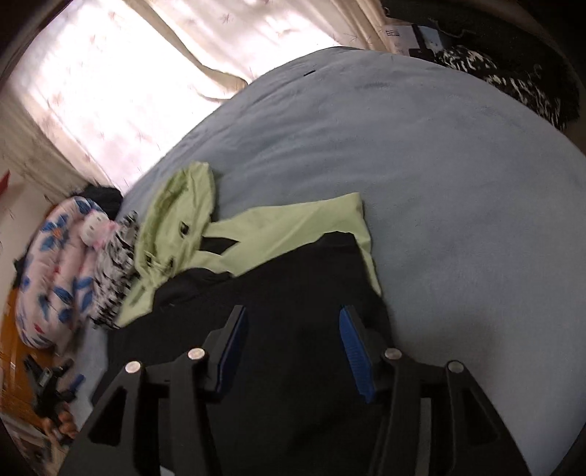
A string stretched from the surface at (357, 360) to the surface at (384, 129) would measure 0.307 m.
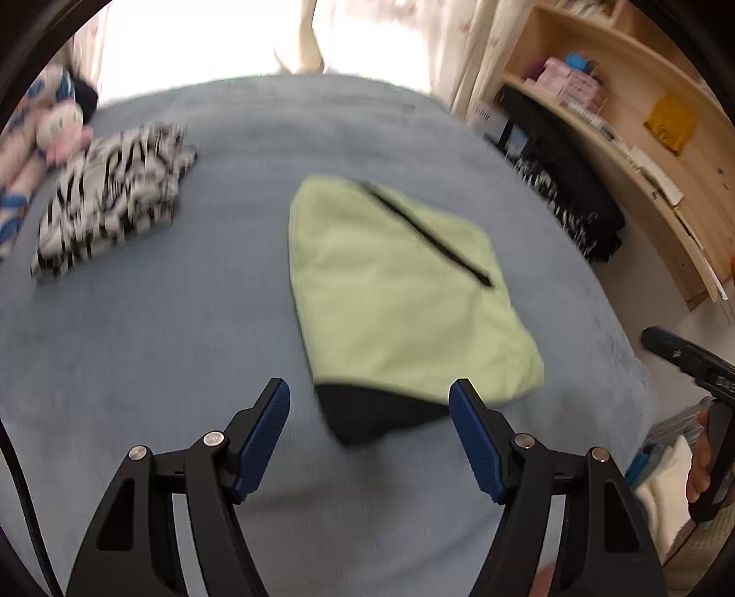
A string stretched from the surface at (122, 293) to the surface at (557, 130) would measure 1.354 m.
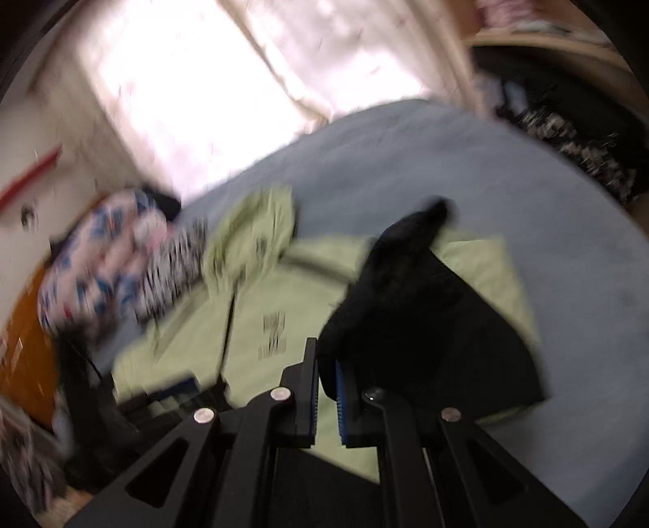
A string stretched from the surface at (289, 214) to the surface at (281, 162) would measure 0.488 m.
